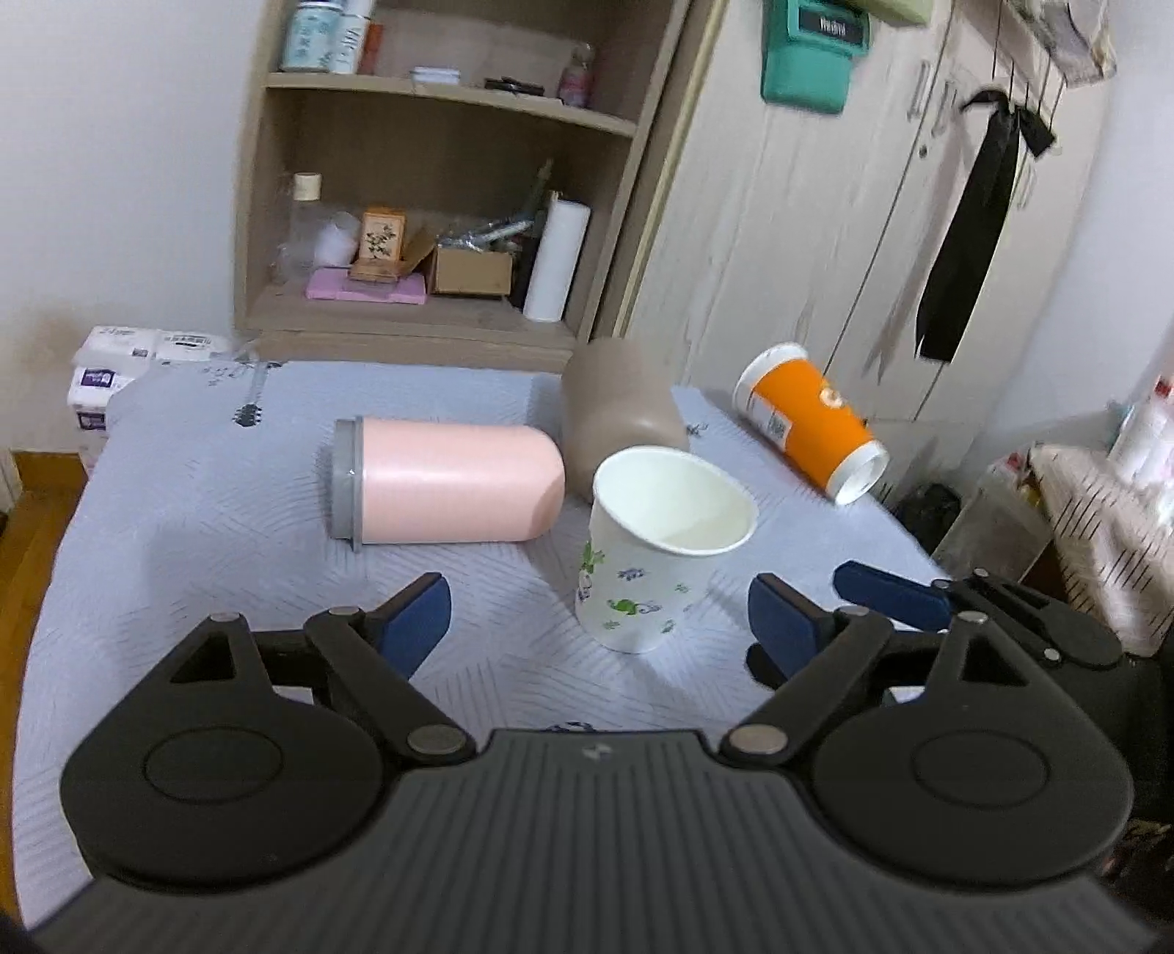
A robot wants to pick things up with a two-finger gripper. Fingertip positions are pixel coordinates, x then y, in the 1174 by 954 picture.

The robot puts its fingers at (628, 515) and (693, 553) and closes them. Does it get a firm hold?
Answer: No

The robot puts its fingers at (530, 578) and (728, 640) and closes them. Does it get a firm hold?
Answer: No

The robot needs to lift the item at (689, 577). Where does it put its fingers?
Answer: [[567, 498], [745, 582]]

